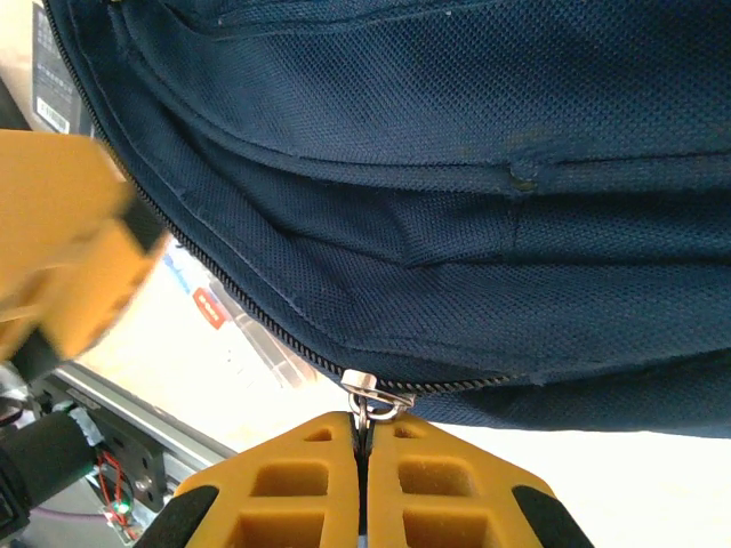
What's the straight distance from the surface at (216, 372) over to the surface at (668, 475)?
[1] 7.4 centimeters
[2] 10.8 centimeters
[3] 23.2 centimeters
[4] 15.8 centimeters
[3] 23.2 centimeters
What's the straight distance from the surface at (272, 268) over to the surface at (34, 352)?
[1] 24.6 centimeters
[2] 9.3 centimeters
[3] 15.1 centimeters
[2] 9.3 centimeters
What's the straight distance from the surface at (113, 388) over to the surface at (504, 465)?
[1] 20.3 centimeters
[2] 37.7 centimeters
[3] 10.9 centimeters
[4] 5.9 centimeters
[2] 37.7 centimeters
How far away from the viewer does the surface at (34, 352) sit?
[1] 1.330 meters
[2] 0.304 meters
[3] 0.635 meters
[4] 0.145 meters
[4] 0.145 meters
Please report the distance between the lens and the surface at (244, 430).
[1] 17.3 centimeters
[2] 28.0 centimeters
[2] 28.0 centimeters
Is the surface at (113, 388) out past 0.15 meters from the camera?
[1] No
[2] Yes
[2] Yes
